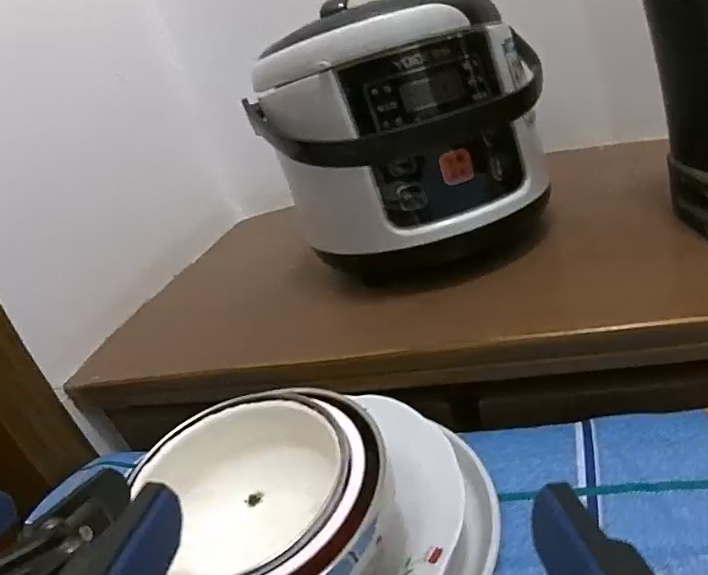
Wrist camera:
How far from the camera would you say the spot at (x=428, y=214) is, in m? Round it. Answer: I'd estimate 0.35 metres.
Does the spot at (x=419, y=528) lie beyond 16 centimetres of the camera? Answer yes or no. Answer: yes
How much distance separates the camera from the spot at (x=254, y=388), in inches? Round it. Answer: Its depth is about 14 inches.
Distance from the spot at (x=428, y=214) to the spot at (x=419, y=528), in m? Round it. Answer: Just about 0.21 metres.
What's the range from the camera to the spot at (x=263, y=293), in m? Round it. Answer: 0.48 metres from the camera.
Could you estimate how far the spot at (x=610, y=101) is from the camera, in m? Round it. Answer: 0.56 metres, roughly.
